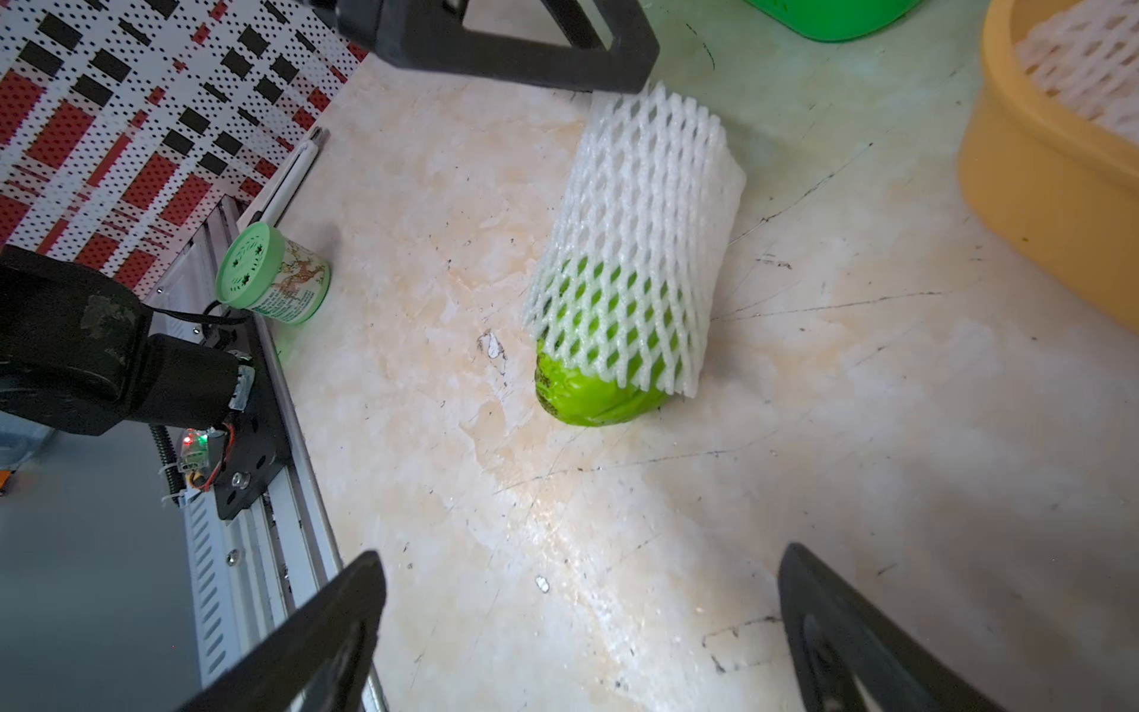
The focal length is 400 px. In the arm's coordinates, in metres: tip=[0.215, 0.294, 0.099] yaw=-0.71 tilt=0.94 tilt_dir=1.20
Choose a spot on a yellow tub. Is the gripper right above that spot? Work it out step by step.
Yellow tub: at (1046, 171)
Going straight down, the gripper lands at: (662, 559)
Error right in the picture ~ 0.133 m
Error up in the picture ~ 0.103 m
Picture right, in the arm's axes = (cos(yaw), sin(yaw)) = (cos(-0.71), sin(-0.71)) = (0.758, -0.652)
Picture up, in the arm's axes = (-sin(yaw), cos(yaw)) = (0.652, 0.758)
Move = error right * picture right + error up * picture up = 0.133 * (0.758, -0.652) + 0.103 * (0.652, 0.758) = (0.168, -0.009) m
Target = tip + move = (0.215, 0.294) + (0.168, -0.009) = (0.383, 0.285) m
Length of the move = sqrt(0.168**2 + (-0.009)**2) = 0.168 m
Lined up (within 0.02 m)? 0.168 >= 0.02, so no
